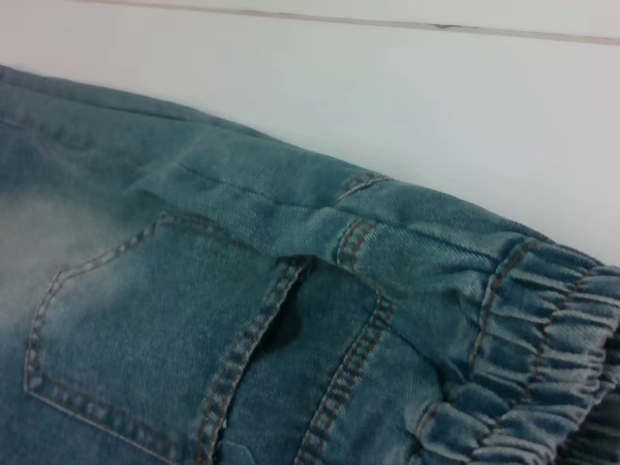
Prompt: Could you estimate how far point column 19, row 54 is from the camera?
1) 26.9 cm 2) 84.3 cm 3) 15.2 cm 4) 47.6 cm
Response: 4

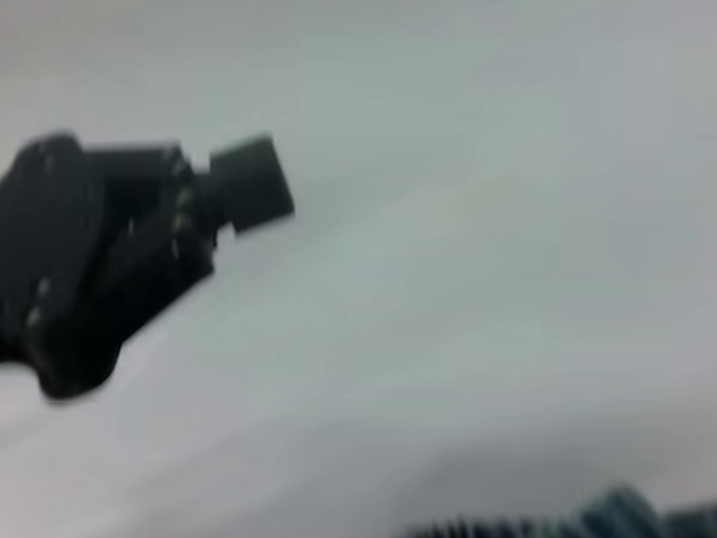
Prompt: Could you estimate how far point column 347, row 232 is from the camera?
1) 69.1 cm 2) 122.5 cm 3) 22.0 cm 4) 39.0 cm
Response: 4

